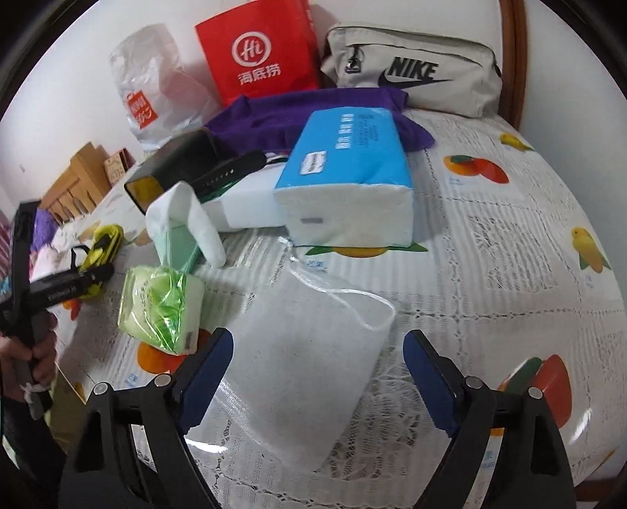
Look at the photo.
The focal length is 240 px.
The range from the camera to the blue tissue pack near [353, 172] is 14 cm.
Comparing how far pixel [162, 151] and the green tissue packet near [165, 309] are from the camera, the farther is pixel [162, 151].
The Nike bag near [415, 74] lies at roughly 30 cm from the camera.
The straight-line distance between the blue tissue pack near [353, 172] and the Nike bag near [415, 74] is 36 cm.
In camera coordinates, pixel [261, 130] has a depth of 27 cm.
